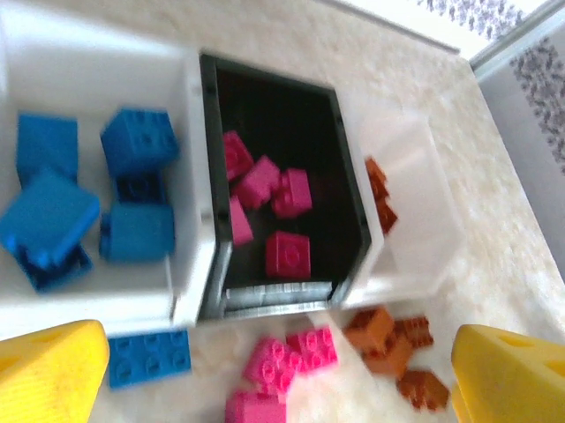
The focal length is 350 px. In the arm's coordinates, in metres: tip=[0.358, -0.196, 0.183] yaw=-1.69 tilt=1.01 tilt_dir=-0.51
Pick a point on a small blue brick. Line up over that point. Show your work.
Small blue brick: at (147, 357)
Going straight down, the gripper lands at: (150, 360)
Offset right in the picture ≈ -0.002 m
Offset up in the picture ≈ 0.002 m
Picture right, in the arm's axes = (cos(yaw), sin(yaw)) = (cos(-1.69), sin(-1.69)) = (-0.119, -0.993)
Picture up, in the arm's axes = (-sin(yaw), cos(yaw)) = (0.993, -0.119)
Move = offset right × picture right + offset up × picture up = -0.002 × (-0.119, -0.993) + 0.002 × (0.993, -0.119) = (0.002, 0.002) m
Target = tip + move = (0.358, -0.196) + (0.002, 0.002) = (0.360, -0.194) m
Length of the move = √(0.002² + 0.002²) = 0.003 m
Lined up already (within 0.02 m)? 0.003 < 0.02, so yes
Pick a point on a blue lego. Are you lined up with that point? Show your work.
Blue lego: at (139, 144)
Going straight down, the gripper lands at: (150, 360)
Offset right in the picture ≈ -0.035 m
Offset up in the picture ≈ 0.118 m
Picture right, in the arm's axes = (cos(yaw), sin(yaw)) = (cos(-1.69), sin(-1.69)) = (-0.119, -0.993)
Picture up, in the arm's axes = (-sin(yaw), cos(yaw)) = (0.993, -0.119)
Move = offset right × picture right + offset up × picture up = -0.035 × (-0.119, -0.993) + 0.118 × (0.993, -0.119) = (0.121, 0.021) m
Target = tip + move = (0.358, -0.196) + (0.121, 0.021) = (0.479, -0.175) m
Length of the move = √(0.121² + 0.021²) = 0.123 m
Lined up (within 0.02 m)? 0.123 ≥ 0.02, so no
